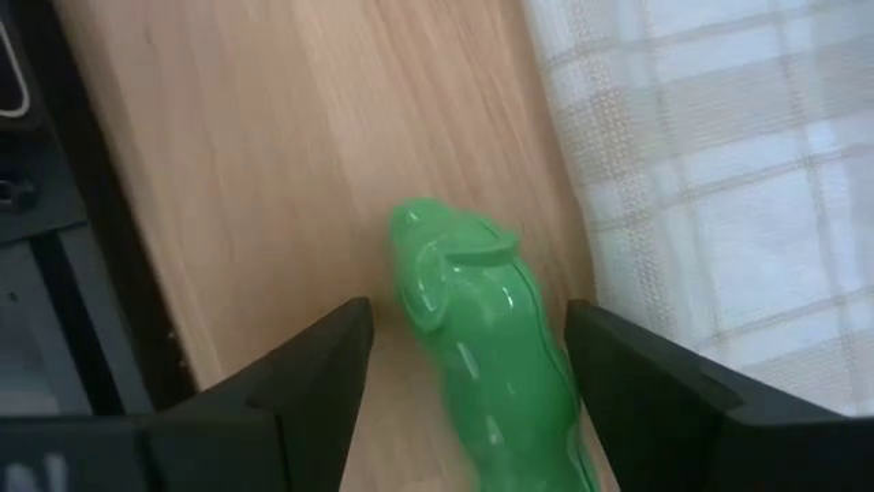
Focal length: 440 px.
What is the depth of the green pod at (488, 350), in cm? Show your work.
Real size ≈ 2.6 cm
Opposite edges: (441, 371), (548, 326)
Apparent size = √((548 − 441)² + (371 − 326)²) = 116 px
Distance from the camera = focal length × real size / apparent size = 440 × 2.6 / 116 = 9.9 cm
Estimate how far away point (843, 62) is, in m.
0.116
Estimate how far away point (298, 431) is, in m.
0.063
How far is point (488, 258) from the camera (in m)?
0.097
